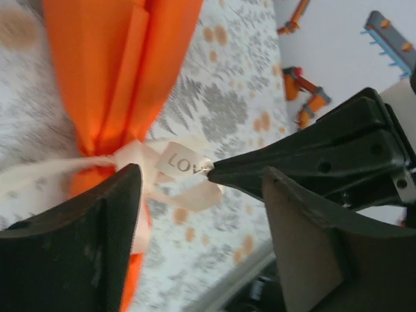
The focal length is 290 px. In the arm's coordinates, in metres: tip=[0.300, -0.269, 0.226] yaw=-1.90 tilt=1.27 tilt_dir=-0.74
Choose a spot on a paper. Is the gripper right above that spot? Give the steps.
Paper: pixel (111, 43)
Where the gripper would land: (28, 180)
Gap right in the image ≈ 0.025 m
Gap up in the image ≈ 0.124 m
Image right, in the arm's axes = (cos(yaw), sin(yaw)) = (cos(-1.90), sin(-1.90)) = (-0.323, -0.946)
Image up, in the arm's axes = (-sin(yaw), cos(yaw)) = (0.946, -0.323)
Move = gap right × image right + gap up × image up = 0.025 × (-0.323, -0.946) + 0.124 × (0.946, -0.323) = (0.109, -0.064) m
Target = tip + move = (0.300, -0.269) + (0.109, -0.064) = (0.409, -0.333) m
Distance to move = √(0.109² + (-0.064)²) = 0.126 m
Lined up (within 0.02 m)? 0.126 ≥ 0.02, so no
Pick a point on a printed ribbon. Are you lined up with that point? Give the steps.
Printed ribbon: pixel (177, 163)
Where the gripper would land: (28, 180)
Gap right in the image ≈ 0.036 m
Gap up in the image ≈ 0.009 m
Image right, in the arm's axes = (cos(yaw), sin(yaw)) = (cos(-1.90), sin(-1.90)) = (-0.323, -0.946)
Image up, in the arm's axes = (-sin(yaw), cos(yaw)) = (0.946, -0.323)
Move = gap right × image right + gap up × image up = 0.036 × (-0.323, -0.946) + 0.009 × (0.946, -0.323) = (-0.003, -0.037) m
Target = tip + move = (0.300, -0.269) + (-0.003, -0.037) = (0.297, -0.306) m
Distance to move = √((-0.003)² + (-0.037)²) = 0.037 m
Lined up (within 0.02 m)? 0.037 ≥ 0.02, so no
